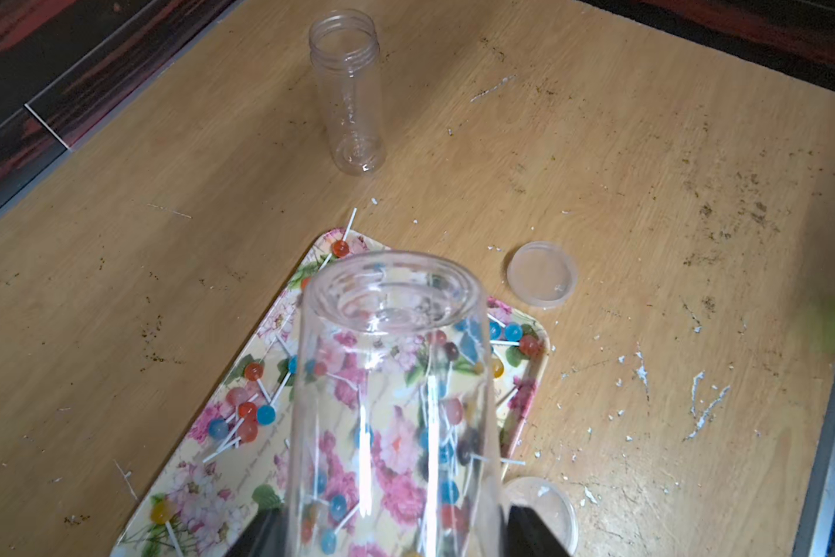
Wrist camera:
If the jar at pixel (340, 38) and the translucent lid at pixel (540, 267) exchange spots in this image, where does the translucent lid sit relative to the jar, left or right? Left.
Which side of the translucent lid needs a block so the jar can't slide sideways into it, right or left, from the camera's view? Left.
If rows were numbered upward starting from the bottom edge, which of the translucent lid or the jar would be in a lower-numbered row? The translucent lid.
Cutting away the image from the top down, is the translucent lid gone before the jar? No.
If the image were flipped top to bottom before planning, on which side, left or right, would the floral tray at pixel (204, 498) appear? Left.
